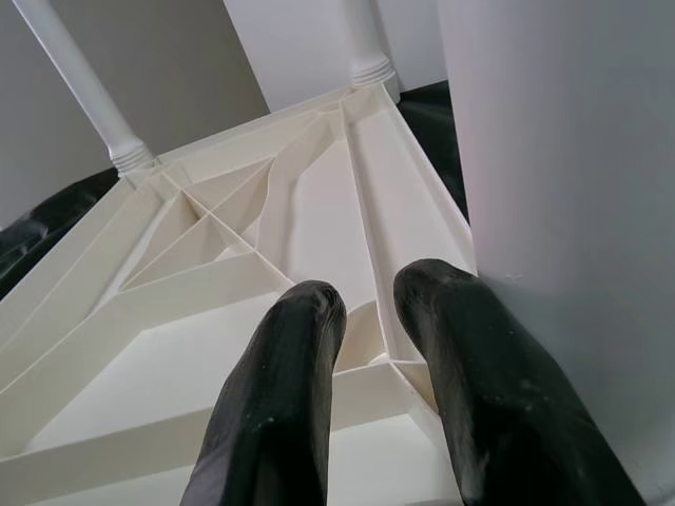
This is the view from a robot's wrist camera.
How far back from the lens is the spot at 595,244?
About 2.6 in.
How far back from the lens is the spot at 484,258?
About 3.4 in.
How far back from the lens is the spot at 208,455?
About 2.4 in.
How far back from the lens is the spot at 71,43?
About 16.2 in.
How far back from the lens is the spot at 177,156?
About 18.3 in.
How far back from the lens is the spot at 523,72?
About 2.5 in.
